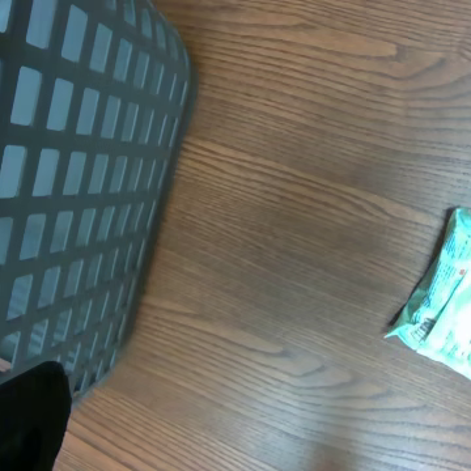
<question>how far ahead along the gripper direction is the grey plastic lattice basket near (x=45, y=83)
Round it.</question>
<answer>14 centimeters</answer>
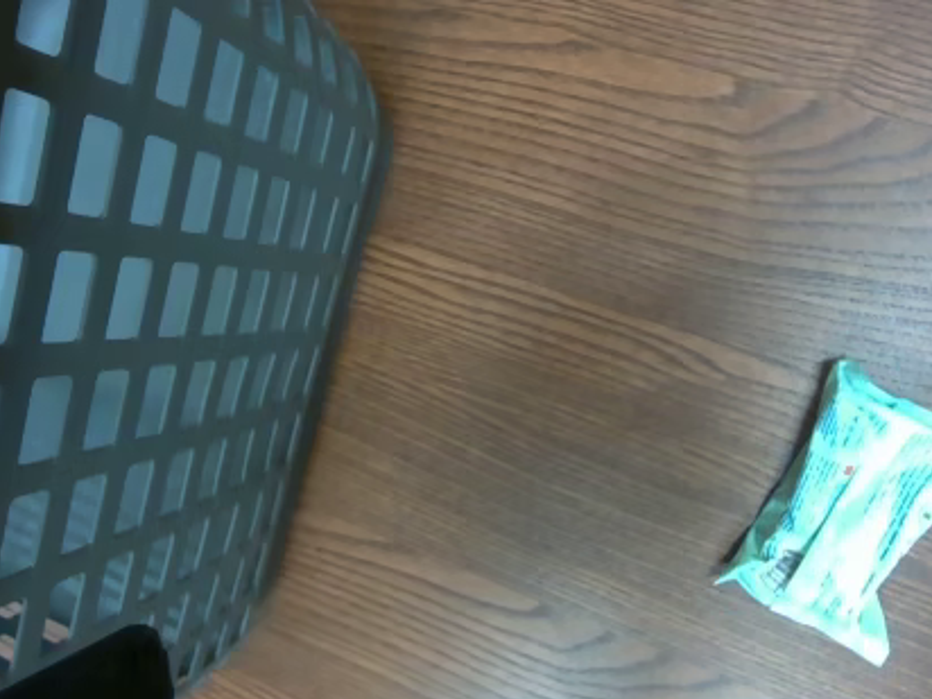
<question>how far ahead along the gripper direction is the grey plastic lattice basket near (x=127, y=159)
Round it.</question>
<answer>14 centimeters</answer>
